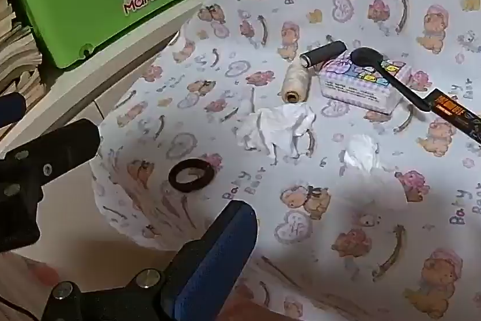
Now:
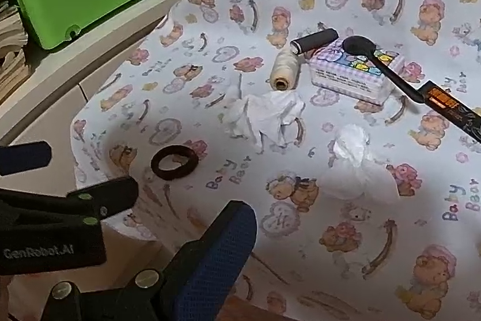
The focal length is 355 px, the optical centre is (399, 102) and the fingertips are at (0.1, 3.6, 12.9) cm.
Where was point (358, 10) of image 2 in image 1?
[364, 22]
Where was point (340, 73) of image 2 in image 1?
[349, 84]
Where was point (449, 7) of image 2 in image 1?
[453, 16]
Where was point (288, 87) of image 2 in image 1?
[299, 99]
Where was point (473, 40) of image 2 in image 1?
[477, 47]
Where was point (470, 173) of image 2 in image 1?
[476, 177]
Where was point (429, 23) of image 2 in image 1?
[434, 32]
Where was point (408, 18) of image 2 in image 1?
[413, 28]
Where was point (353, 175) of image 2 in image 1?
[362, 183]
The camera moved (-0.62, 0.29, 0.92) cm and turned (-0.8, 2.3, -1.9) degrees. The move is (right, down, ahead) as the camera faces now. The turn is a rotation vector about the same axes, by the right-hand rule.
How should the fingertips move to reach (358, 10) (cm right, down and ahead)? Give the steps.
Same point in image 1: (364, 22)
Lens distortion: small
Corrected for the turn = (364, 22) rotated by (0.8, -2.3, 1.9) degrees = (352, 15)
Parallax in x = 352 − 358 = -6 px, too small to triangulate
Depth by eye ≈ 34.3 cm
Right of the camera ≈ -4.1 cm
Down from the camera ≈ -9.2 cm
Offset = (right, down, depth) − fingertips = (-4.1, -9.2, 34.3) − (0.1, 3.6, 12.9) = (-4.2, -12.8, 21.4) cm
Would the fingertips close on that exact spot? no
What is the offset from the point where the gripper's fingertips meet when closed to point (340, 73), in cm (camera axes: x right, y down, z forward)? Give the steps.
Same point in image 1: (349, 84)
Lens distortion: small
Corrected for the turn = (349, 84) rotated by (0.8, -2.3, 1.9) degrees = (335, 77)
Parallax in x = 335 − 340 = -5 px, too small to triangulate
Depth by eye ≈ 29.9 cm
Right of the camera = (x − centre x) × depth ÷ focal length = (340 − 399) × 29.9 ÷ 355 = -5.0 cm
Down from the camera = (y − centre y) × depth ÷ focal length = (73 − 102) × 29.9 ÷ 355 = -2.4 cm
Offset = (right, down, depth) − fingertips = (-5.0, -2.4, 29.9) − (0.1, 3.6, 12.9) = (-5.1, -6.0, 17.0) cm
Would the fingertips close on that exact spot? no
